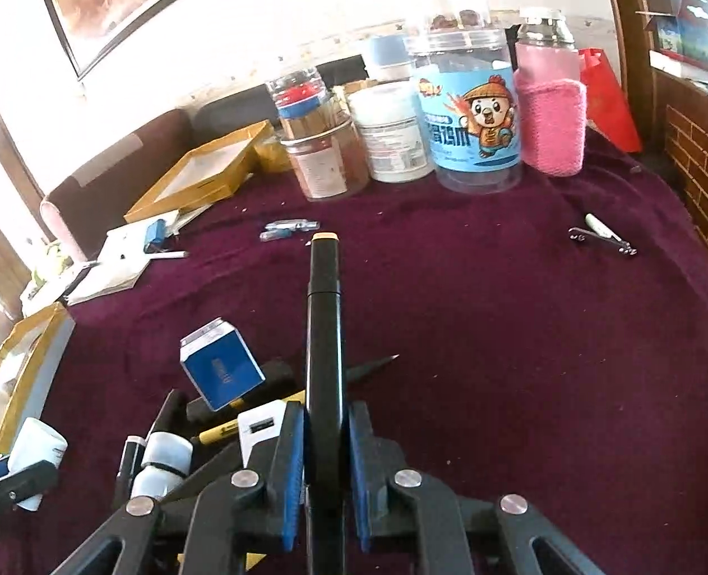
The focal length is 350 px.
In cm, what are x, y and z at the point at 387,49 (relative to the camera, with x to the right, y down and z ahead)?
(5.1, -32.0, 38.1)

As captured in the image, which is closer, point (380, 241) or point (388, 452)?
point (388, 452)

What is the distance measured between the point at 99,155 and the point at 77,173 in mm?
163

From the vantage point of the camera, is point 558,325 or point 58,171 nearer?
point 558,325

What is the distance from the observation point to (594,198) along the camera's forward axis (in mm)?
263

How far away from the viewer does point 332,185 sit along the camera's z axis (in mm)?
376

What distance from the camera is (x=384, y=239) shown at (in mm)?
305

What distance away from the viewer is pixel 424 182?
0.37m

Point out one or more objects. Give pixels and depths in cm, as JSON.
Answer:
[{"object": "long black marker", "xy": [324, 370], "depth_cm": 11.8}, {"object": "pink-sleeved bottle", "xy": [550, 112], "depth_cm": 27.0}]

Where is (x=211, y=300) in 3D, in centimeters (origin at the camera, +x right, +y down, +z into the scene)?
(-13.5, 1.1, 30.8)

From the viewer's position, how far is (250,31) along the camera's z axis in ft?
4.30

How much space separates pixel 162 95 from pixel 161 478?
218.6cm

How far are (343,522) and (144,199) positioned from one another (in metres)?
0.68

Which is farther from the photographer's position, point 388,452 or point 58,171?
point 58,171

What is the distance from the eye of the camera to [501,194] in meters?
0.31

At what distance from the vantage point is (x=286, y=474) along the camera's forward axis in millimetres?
75

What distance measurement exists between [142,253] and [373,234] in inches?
13.85

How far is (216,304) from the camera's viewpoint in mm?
301
